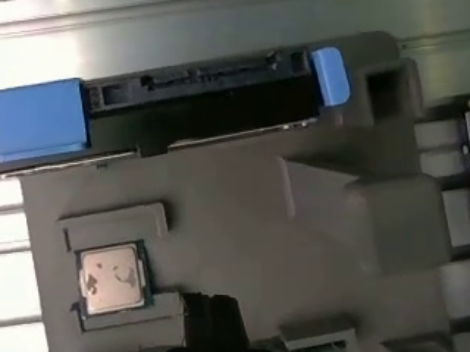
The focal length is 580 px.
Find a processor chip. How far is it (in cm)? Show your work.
Pixel: (113, 283)
Endpoints: (79, 284), (144, 273)
Span in pixels = sqrt((144 - 79)**2 + (284 - 273)**2) = 66 px
Physical span ~ 3.5 cm
Distance = focal length * physical span / span in pixels = 580 * 3.5 / 66 = 30.8 cm
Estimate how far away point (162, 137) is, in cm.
17.0
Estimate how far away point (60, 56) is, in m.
0.33
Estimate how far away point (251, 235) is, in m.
0.32
